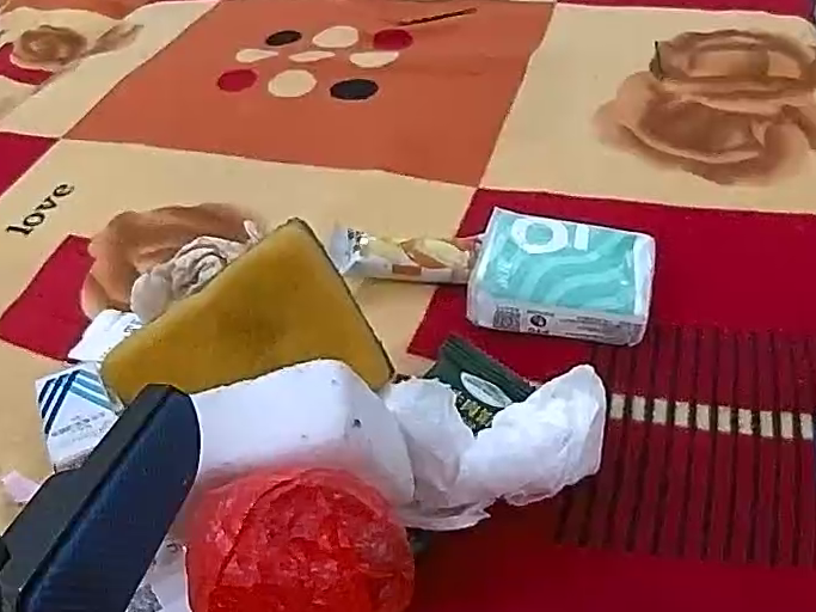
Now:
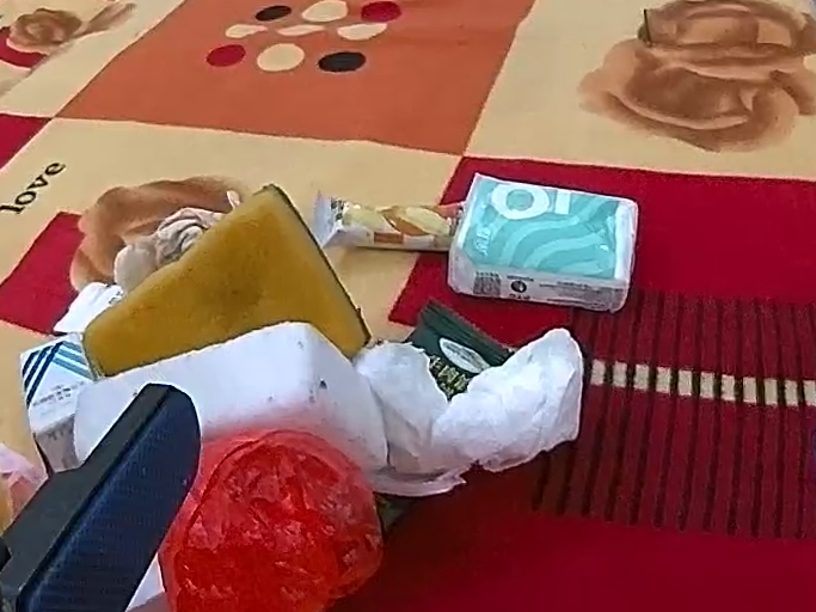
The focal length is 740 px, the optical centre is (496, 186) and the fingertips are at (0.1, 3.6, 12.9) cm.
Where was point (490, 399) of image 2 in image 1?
[515, 434]
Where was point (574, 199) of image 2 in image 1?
[592, 233]
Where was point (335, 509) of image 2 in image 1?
[370, 547]
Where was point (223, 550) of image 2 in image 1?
[259, 588]
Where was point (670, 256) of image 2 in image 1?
[687, 290]
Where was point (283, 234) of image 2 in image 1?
[310, 269]
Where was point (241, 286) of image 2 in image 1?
[267, 320]
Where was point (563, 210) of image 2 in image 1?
[582, 246]
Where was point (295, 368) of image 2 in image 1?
[330, 407]
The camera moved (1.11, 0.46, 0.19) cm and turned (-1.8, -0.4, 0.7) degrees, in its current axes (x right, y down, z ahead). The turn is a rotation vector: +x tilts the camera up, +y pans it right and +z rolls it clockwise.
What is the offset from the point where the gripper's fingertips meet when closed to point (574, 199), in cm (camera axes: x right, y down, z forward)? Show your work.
In image 1: (592, 233)
Lens distortion: small
Corrected for the turn = (592, 233) rotated by (1.8, 0.4, -0.7) degrees = (598, 209)
Parallax in x = 598 - 574 = 24 px
Pixels from centre = 598 - 496 = 102 px
Depth = (focal length * move right - pixels from centre * move ahead) / parallax = (740 * 1.11 - 102 * 0.19) / 24 = (821.4 - 19.38) / 24 = 802.02 / 24 = 33.4 cm
Right of the camera = (x - centre x) * depth / focal length = (574 - 496) * 33.4 / 740 = 3.5 cm
Down from the camera = (y - centre y) * depth / focal length = (199 - 186) * 33.4 / 740 = 0.6 cm
Offset = (right, down, depth) - fingertips = (3.5, 0.6, 33.4) - (0.1, 3.6, 12.9) = (3.4, -3.0, 20.5) cm
Between the fingers? no
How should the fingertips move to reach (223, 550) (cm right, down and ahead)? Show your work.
In image 1: (259, 588)
Lens distortion: too large to triangulate
Estimated depth: about 14.8 cm
Right of the camera: about -6.3 cm
Down from the camera: about 8.4 cm
Offset = (right, down, depth) - fingertips = (-6.3, 8.4, 14.8) - (0.1, 3.6, 12.9) = (-6.4, 4.8, 1.9) cm
Between the fingers? no
